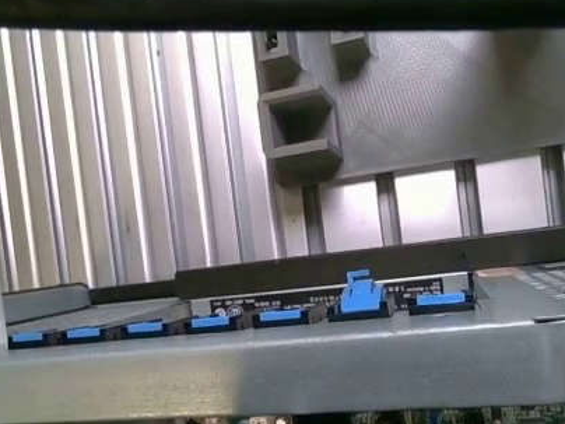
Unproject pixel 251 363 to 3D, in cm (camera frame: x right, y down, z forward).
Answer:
(-0.7, 3.4, 12.1)

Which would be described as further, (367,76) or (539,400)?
(367,76)

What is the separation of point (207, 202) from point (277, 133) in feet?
0.23

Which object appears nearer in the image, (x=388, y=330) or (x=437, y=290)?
(x=388, y=330)

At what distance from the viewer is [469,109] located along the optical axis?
27.5cm

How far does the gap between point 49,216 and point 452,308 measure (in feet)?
0.93

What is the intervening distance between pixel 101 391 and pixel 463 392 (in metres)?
0.09

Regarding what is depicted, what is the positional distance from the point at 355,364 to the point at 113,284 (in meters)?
0.25

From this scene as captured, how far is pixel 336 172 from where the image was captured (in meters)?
0.29

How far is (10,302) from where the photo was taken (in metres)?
0.27

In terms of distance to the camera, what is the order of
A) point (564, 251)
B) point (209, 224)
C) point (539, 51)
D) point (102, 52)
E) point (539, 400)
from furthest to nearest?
point (102, 52), point (209, 224), point (539, 51), point (564, 251), point (539, 400)

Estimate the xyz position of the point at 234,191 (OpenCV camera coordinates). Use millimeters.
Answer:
(-27, -11, 311)

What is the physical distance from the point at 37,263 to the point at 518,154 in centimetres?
28.7

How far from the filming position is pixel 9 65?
0.35 m

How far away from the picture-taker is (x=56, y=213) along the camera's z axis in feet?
1.12

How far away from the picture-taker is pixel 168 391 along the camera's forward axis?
4.98 inches

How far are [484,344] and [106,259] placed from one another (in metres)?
0.27

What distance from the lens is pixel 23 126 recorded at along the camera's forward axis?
0.35 metres

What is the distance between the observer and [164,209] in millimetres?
323

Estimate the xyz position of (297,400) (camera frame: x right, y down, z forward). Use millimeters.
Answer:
(3, 42, 118)

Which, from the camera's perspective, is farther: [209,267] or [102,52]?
[102,52]

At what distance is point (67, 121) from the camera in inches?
13.44

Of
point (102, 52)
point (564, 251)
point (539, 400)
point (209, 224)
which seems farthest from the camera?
point (102, 52)
